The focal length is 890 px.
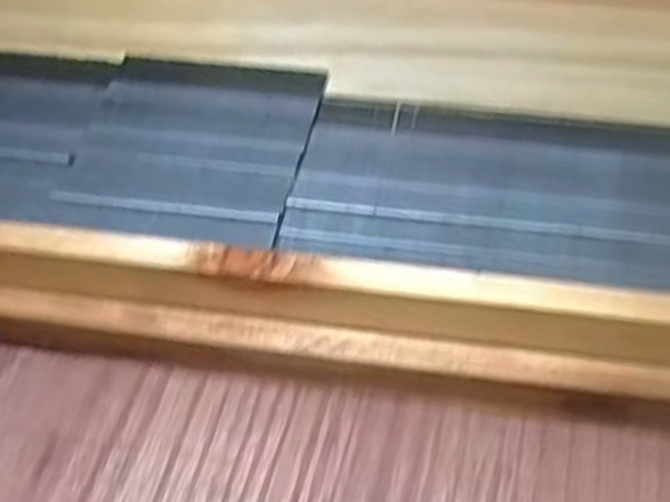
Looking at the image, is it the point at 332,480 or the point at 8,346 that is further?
the point at 8,346

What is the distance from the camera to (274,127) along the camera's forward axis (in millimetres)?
389

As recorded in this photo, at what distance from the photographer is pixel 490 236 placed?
1.147ft

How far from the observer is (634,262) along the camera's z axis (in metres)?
0.34

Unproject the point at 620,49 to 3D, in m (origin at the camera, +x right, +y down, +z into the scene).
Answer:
(0.133, -0.093, 0.415)

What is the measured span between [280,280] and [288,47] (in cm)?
14.7

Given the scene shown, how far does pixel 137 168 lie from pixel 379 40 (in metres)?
0.13

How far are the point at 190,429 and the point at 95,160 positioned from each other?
0.12m

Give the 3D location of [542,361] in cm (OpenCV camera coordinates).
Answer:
(7.7, 4.1, 32.5)

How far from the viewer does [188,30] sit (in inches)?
16.90

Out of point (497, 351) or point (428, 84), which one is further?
point (428, 84)

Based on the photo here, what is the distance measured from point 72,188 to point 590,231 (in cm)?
21.0

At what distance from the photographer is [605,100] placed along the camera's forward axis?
397 mm

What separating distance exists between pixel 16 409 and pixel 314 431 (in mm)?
121

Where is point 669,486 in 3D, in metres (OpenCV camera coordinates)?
(0.124, 0.088, 0.324)

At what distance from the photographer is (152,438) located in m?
0.35

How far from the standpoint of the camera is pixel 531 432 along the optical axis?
1.114 feet

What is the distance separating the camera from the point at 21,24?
0.44 metres

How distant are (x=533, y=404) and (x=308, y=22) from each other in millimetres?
208

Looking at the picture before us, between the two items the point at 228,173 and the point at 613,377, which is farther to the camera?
the point at 228,173

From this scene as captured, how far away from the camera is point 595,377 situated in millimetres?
320
